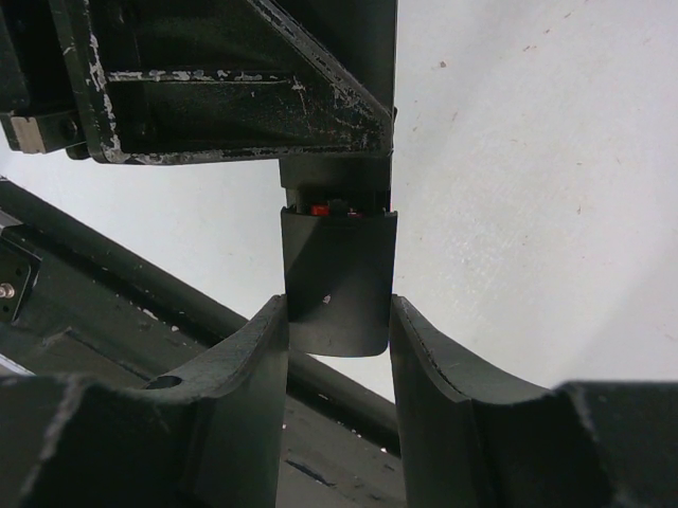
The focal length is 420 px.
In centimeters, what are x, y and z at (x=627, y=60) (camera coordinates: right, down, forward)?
(19.0, -13.2, 27.5)

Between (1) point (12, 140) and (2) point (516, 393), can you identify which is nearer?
(2) point (516, 393)

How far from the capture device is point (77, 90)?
10.9 centimetres

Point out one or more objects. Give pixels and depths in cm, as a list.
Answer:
- red-orange battery (320, 210): 13.7 cm

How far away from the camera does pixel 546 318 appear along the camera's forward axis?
0.320 m

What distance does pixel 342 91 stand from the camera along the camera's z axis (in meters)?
0.118

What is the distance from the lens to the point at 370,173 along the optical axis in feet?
0.429

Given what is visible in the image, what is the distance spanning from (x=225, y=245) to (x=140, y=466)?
0.306 m

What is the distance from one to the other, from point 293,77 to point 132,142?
5.0 centimetres

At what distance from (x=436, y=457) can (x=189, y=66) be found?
11.7cm

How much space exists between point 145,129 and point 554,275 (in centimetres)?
29.5

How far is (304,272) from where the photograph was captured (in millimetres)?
145

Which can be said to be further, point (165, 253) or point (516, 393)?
point (165, 253)

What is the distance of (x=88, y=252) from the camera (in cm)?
36.5

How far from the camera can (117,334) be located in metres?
0.368

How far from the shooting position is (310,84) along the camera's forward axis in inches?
4.63

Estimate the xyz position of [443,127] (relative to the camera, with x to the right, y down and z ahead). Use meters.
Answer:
(0.072, -0.094, 0.299)

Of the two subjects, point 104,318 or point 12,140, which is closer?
point 12,140
